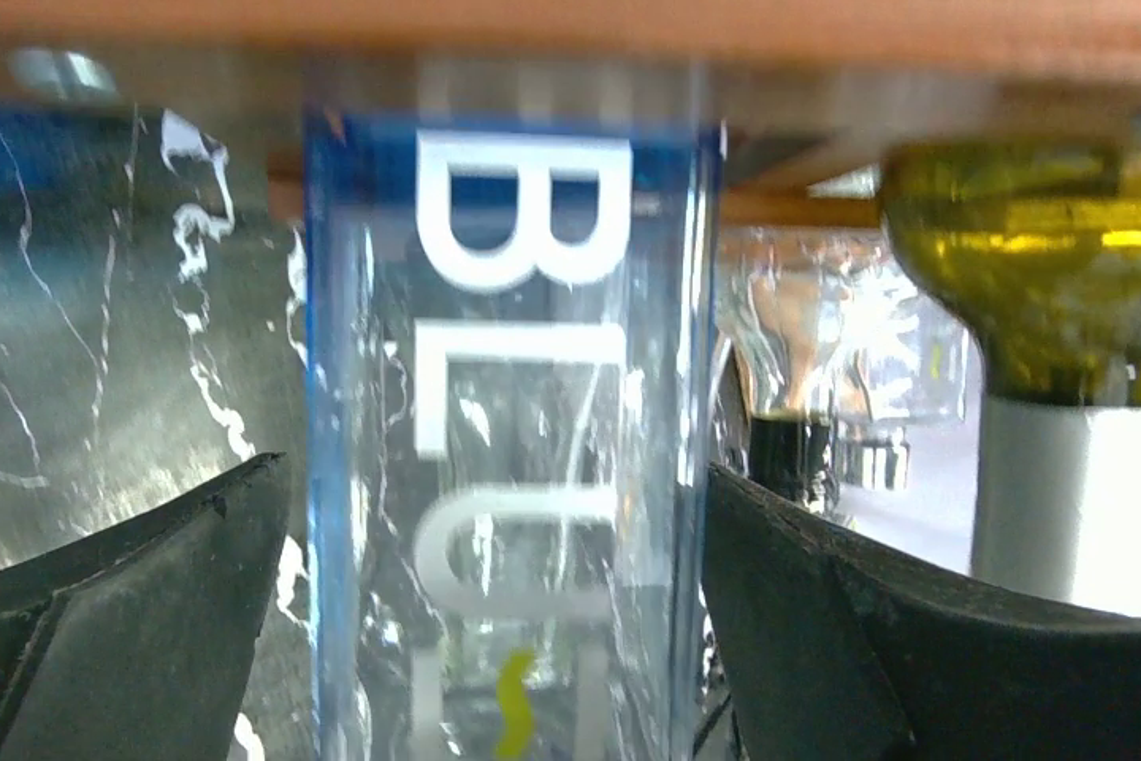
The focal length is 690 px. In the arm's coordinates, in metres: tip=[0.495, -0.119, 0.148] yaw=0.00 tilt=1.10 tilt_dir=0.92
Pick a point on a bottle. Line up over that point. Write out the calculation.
Bottle: pixel (1034, 229)
Going straight down, the gripper lands at: (204, 417)
Offset right in the picture ≈ 0.034 m
Offset up in the picture ≈ 0.047 m
Picture right, in the arm's axes = (cos(yaw), sin(yaw)) = (cos(0.00), sin(0.00)) = (1.000, 0.000)
Picture up, in the arm's axes = (-sin(yaw), cos(yaw)) = (0.000, 1.000)
Move = offset right · picture right + offset up · picture up = 0.034 · (1.000, 0.000) + 0.047 · (0.000, 1.000) = (0.034, 0.047) m
New position = tip + move = (0.495, -0.119) + (0.034, 0.047) = (0.529, -0.072) m
Length of the move = √(0.034² + 0.047²) = 0.058 m
Lined up already (within 0.02 m)? 0.058 ≥ 0.02, so no
